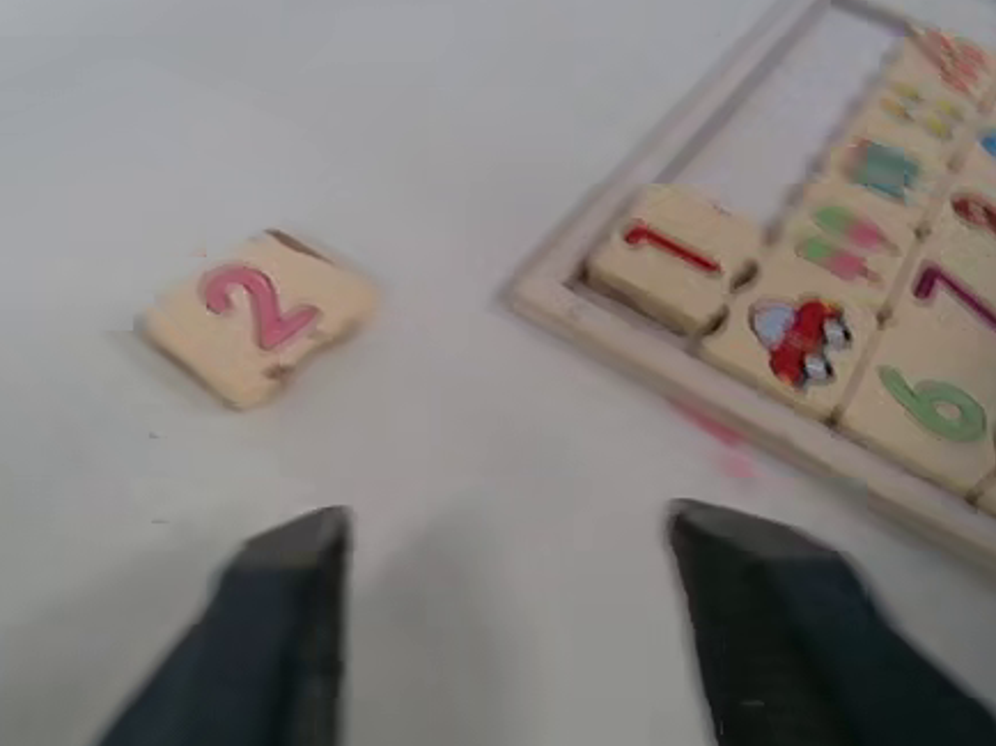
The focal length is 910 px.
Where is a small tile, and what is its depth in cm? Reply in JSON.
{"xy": [673, 255], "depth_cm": 19.0}
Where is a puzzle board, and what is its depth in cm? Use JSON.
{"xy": [882, 255], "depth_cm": 20.1}
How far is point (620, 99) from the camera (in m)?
0.23
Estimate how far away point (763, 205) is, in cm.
20.9
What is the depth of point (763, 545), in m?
0.08
